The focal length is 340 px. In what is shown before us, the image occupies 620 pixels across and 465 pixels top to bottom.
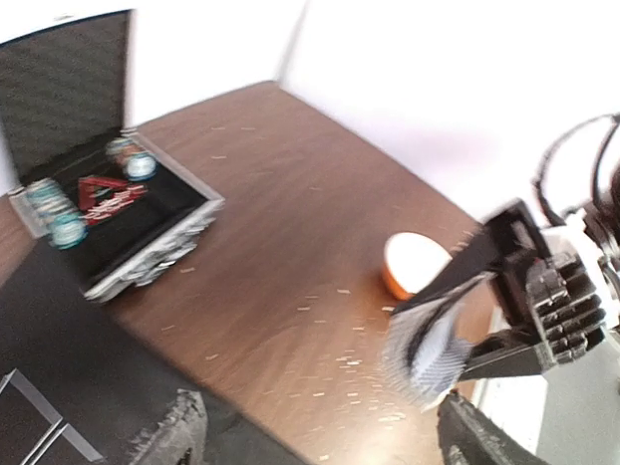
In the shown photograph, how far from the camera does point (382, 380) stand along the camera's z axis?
376 mm

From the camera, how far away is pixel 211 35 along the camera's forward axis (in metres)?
0.536

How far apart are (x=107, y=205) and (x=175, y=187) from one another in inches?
3.85

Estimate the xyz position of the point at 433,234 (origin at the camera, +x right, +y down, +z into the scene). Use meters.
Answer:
(0.229, 0.003, 0.596)

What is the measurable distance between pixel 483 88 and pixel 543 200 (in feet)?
1.722

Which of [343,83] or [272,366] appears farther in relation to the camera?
[343,83]

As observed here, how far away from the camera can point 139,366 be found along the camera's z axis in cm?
27.4

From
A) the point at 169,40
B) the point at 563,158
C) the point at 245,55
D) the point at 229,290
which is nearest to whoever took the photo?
the point at 229,290

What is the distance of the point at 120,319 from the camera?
0.319 m

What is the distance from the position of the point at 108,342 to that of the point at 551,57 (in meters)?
0.810

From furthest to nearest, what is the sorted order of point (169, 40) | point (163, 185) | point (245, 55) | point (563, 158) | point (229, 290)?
1. point (245, 55)
2. point (563, 158)
3. point (169, 40)
4. point (163, 185)
5. point (229, 290)

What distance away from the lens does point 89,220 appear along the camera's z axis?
353mm

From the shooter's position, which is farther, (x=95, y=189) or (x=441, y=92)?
(x=441, y=92)

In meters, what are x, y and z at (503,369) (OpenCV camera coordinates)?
(0.109, 0.077, 0.156)

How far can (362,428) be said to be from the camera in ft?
1.076

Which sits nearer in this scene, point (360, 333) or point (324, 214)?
point (360, 333)

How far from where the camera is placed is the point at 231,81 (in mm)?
680

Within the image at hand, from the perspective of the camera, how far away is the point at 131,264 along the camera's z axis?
0.323 metres

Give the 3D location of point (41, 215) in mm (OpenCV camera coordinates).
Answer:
(-323, -23, 315)

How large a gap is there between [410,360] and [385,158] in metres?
0.622

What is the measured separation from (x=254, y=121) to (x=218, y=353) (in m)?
0.462

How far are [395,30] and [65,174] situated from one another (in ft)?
2.211

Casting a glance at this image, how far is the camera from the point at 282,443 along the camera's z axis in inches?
11.28
